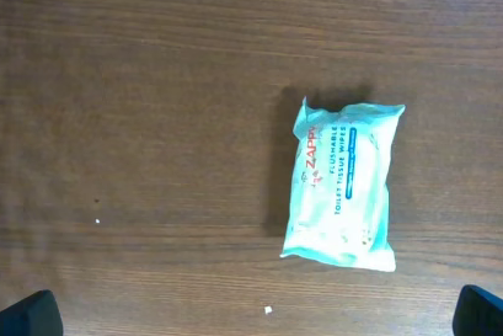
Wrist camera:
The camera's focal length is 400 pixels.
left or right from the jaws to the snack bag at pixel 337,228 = right
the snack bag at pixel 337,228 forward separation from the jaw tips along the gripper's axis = 163 mm
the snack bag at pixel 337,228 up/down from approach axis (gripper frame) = down: 88 mm
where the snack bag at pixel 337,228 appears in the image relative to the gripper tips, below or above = above
